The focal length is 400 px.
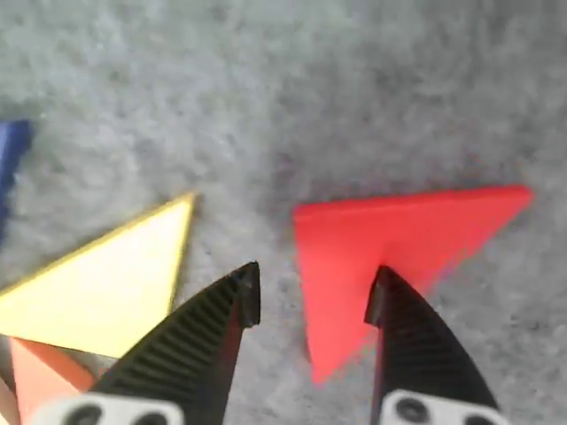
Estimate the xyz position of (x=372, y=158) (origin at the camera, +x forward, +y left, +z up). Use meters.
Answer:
(0.122, -0.028, 0.015)

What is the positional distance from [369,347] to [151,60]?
0.397 feet

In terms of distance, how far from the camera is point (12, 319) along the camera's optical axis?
146mm

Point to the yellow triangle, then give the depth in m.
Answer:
[107,293], 0.141 m

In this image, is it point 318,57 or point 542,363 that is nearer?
point 318,57

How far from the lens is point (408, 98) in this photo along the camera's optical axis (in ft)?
0.382

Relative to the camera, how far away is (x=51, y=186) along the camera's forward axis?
12.9cm

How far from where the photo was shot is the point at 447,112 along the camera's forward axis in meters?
0.117

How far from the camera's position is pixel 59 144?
124mm

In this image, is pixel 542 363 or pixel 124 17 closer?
pixel 124 17

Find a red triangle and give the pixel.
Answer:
[390, 230]

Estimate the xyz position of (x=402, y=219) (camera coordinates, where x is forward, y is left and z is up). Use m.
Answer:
(0.124, -0.038, -0.003)

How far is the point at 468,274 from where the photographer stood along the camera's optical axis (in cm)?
13.6

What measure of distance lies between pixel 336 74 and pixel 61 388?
14.7 cm

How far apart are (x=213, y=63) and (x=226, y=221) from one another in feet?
0.159

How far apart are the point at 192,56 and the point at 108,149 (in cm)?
3.9

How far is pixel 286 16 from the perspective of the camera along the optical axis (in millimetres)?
109

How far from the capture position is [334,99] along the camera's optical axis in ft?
0.381
